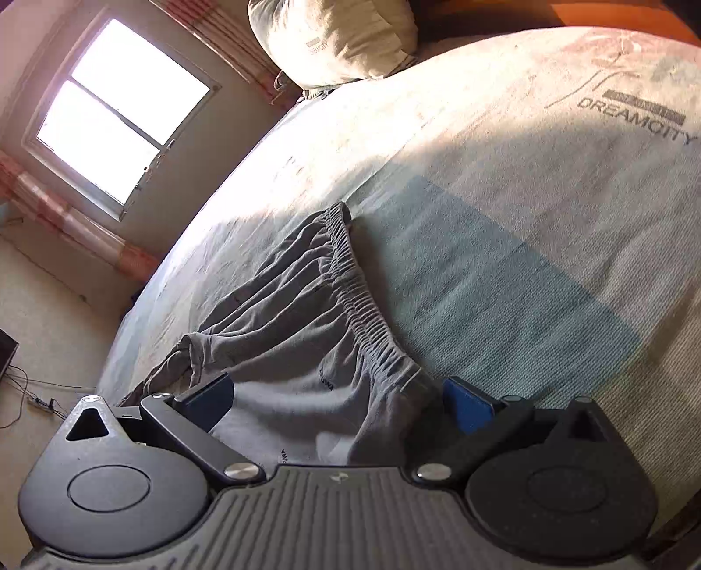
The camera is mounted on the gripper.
In camera coordinates, the surface at (144, 297) has a depth of 1.347 meters.
Judging by eye, the surface at (392, 40) is 0.465 meters from the camera.
The distance between the lens and the surface at (192, 214) is 2.420 meters.
From the viewpoint of this photo, the surface at (360, 325) is 0.208 meters away.
Of the pair the surface at (373, 375) and the surface at (366, 422), the one farther out is the surface at (373, 375).
